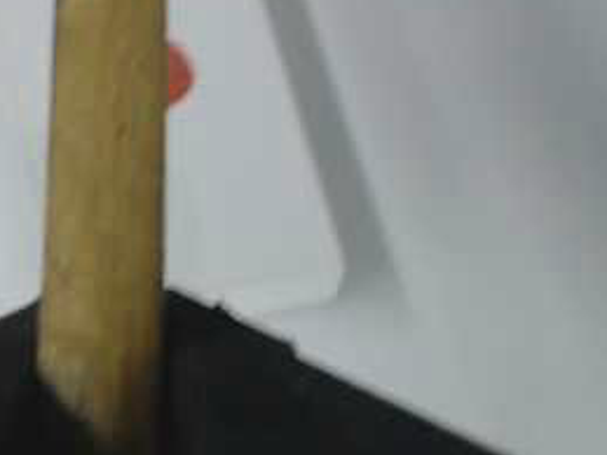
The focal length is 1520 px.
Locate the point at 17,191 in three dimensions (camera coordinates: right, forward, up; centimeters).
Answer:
(-5.7, 30.3, 0.7)

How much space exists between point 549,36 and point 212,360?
23.2 cm

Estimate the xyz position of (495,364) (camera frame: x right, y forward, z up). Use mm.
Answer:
(37, 300, -26)

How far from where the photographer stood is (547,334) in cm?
30.4

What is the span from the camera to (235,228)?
295 millimetres

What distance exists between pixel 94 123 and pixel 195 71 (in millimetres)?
182

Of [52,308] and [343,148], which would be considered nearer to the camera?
[52,308]

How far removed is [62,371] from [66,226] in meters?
0.01

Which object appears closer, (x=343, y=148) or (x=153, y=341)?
(x=153, y=341)

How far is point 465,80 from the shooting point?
1.074 feet

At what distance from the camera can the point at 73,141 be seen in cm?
12.8

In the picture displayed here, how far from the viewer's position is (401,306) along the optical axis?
303 millimetres

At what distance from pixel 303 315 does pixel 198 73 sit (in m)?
0.05

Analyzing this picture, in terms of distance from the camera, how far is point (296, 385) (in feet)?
0.36

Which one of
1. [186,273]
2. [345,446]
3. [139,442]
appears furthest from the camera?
[186,273]

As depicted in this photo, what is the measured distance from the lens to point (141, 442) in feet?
0.40

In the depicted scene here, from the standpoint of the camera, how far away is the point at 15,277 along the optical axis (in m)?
0.29

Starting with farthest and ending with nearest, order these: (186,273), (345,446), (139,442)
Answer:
1. (186,273)
2. (139,442)
3. (345,446)

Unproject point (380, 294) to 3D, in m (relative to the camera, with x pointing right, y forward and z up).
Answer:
(0.015, 0.304, -0.013)

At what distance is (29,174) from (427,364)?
0.286ft

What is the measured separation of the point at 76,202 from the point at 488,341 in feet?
0.61

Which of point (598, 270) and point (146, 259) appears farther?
point (598, 270)

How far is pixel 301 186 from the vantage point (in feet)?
1.00
